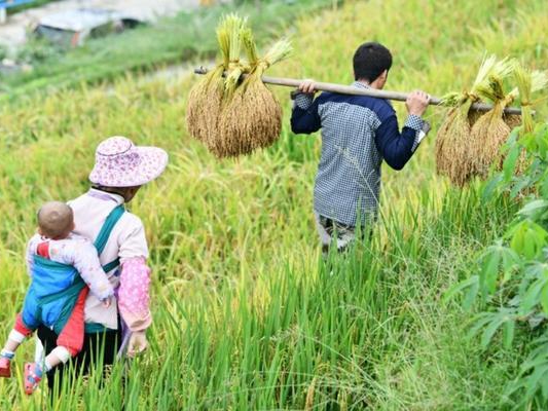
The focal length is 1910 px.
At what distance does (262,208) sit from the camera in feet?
34.2

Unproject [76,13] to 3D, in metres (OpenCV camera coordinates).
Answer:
(-2.64, -2.56, 25.52)

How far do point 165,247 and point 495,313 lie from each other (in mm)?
4996

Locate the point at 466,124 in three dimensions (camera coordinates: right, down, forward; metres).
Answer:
(0.68, -0.28, 6.71)

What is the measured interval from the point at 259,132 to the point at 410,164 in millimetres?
3855

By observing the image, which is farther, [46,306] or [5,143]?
[5,143]

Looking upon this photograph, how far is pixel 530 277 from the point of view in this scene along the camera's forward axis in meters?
4.68

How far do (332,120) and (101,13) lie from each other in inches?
743

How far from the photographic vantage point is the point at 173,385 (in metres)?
5.82

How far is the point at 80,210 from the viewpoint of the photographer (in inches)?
246

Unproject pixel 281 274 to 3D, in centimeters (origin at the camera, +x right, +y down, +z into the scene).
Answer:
(3, 25, 687)

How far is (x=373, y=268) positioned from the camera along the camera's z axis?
22.0 ft

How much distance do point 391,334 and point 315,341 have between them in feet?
0.84

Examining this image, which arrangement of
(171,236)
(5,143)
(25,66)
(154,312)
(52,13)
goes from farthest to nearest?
(52,13), (25,66), (5,143), (171,236), (154,312)

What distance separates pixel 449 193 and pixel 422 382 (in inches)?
87.0

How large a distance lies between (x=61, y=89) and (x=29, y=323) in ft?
40.5

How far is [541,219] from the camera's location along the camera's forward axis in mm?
5437

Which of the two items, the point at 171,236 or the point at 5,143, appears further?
the point at 5,143

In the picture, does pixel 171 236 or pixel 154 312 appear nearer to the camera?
pixel 154 312

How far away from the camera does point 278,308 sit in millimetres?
6418

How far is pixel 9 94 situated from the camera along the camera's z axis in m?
18.9

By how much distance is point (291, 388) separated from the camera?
5988mm

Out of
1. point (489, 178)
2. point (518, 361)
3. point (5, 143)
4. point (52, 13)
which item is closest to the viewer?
point (518, 361)
